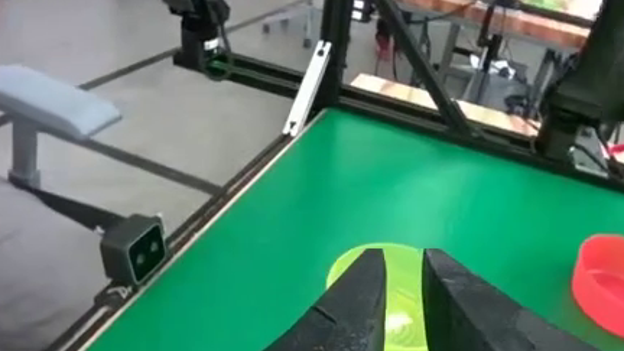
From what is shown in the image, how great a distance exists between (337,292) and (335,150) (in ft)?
2.043

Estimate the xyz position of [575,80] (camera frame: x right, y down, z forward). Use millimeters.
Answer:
(349, -127, 595)

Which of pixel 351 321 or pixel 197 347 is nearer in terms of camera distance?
pixel 351 321

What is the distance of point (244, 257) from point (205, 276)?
0.045 m

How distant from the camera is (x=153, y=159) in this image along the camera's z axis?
100.38 inches

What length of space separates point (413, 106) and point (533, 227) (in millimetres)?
331

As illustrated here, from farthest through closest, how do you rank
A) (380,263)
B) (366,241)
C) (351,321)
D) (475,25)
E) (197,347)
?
(475,25), (366,241), (197,347), (380,263), (351,321)

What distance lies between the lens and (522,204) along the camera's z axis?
0.622 metres

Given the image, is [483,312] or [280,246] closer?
[483,312]

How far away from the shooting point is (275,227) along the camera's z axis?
0.541 m

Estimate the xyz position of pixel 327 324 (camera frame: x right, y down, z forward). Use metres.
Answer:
(0.002, 0.022, 0.069)

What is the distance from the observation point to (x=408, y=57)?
0.731 metres

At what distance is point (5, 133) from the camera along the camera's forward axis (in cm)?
278.6

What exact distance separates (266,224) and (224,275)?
91mm

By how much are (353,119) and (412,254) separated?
0.389 meters

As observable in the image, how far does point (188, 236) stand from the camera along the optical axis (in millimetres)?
520

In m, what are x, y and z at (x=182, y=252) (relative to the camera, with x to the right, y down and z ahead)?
(-0.130, 0.079, 0.497)

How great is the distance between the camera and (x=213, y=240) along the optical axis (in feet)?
1.686

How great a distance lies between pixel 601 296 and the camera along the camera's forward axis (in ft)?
1.385

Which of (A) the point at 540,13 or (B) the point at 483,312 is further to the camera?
(A) the point at 540,13

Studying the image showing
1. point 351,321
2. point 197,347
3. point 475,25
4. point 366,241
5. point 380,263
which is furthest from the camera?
point 475,25

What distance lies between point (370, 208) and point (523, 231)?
19.7cm

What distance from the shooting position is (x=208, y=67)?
0.914 m
